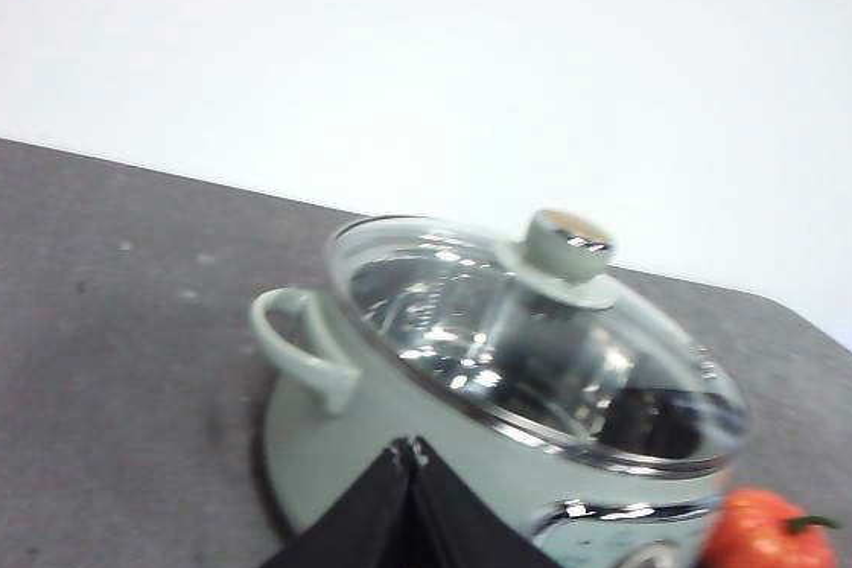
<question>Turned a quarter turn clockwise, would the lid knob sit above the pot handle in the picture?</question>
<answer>No.</answer>
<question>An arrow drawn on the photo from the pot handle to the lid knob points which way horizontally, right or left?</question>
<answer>Right.</answer>
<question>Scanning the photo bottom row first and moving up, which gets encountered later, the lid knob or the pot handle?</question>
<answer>The lid knob.</answer>
